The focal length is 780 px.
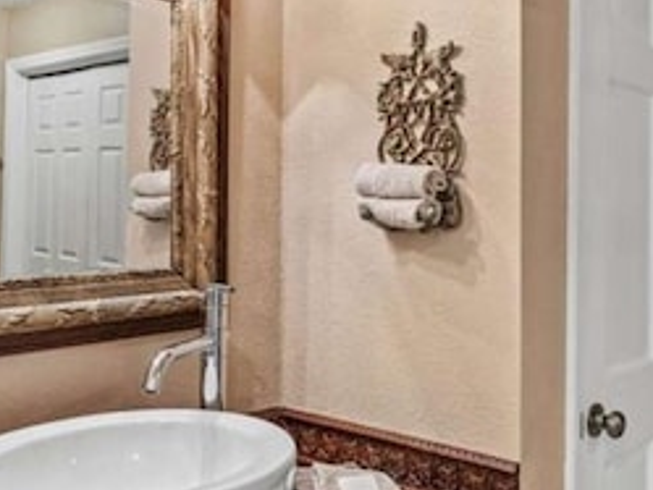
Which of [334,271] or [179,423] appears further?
[334,271]

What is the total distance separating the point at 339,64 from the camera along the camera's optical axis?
5.21ft

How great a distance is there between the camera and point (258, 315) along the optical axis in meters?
1.70

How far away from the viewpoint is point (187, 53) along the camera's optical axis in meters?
1.55

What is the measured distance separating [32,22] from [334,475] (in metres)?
0.93

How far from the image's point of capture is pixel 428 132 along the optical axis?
1.41 m

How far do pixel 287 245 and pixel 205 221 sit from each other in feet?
0.68

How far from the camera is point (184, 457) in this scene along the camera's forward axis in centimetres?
134

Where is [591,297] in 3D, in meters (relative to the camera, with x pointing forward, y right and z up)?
(1.50, 0.53, -0.10)

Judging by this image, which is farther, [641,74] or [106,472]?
[641,74]

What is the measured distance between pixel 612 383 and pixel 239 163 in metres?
0.90

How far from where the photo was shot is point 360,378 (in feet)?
5.16

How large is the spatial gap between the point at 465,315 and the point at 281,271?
0.49m

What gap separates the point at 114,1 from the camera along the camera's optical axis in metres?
1.46

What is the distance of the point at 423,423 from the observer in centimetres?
146

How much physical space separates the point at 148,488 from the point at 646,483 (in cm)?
111

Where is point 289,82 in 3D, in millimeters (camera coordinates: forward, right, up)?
(1693, -73, 354)

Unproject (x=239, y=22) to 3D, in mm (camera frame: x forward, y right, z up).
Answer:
(1637, -174, 467)

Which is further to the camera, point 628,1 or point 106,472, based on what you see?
point 628,1

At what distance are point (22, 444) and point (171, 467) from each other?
24cm

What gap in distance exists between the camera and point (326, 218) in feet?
5.34
